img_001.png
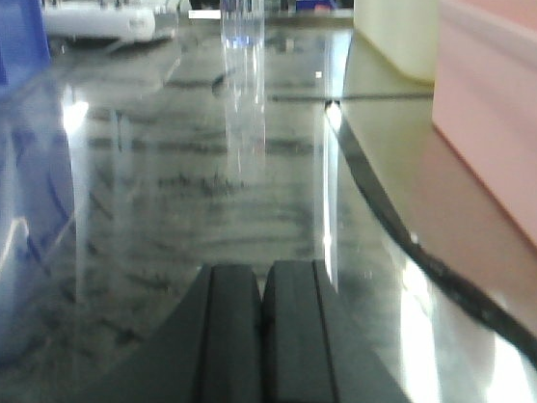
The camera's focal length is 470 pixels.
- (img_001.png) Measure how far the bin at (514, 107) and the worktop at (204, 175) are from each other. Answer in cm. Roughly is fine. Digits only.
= 19
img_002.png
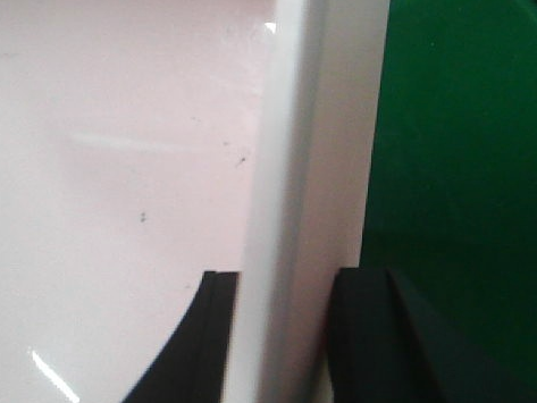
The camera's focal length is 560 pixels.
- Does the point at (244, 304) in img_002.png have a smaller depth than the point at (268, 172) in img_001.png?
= yes
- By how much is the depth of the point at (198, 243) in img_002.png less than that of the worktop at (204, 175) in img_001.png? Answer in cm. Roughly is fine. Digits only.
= 13
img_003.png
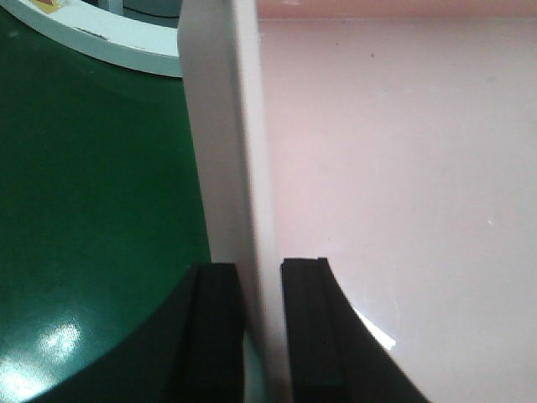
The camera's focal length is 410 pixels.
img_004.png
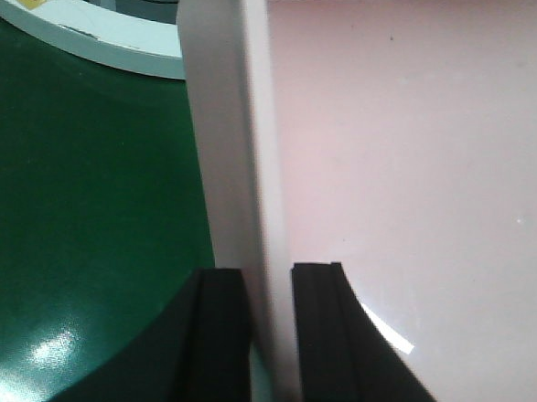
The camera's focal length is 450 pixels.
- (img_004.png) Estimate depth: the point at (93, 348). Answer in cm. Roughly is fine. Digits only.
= 34
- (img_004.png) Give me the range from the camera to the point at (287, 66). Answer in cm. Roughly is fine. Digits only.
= 21
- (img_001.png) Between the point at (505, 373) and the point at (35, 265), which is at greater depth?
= point at (35, 265)
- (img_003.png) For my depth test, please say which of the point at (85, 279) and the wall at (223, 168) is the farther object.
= point at (85, 279)
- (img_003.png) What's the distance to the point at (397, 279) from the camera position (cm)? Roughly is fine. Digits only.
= 21
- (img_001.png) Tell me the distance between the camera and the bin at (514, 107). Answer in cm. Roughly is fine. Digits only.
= 26
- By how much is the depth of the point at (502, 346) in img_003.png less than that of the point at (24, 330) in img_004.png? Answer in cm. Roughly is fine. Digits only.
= 11
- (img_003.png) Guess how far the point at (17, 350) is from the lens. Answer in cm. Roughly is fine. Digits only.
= 31
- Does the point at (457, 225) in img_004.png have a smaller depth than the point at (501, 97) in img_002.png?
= yes
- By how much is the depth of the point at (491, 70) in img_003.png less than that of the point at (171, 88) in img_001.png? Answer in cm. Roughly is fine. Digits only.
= 24
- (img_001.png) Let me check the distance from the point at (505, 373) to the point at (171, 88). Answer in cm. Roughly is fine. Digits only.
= 40
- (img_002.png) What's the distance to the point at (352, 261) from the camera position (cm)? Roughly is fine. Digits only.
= 15
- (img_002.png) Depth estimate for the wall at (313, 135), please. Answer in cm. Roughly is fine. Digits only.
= 10
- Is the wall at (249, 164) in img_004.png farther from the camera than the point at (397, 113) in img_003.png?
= no
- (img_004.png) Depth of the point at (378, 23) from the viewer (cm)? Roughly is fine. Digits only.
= 22
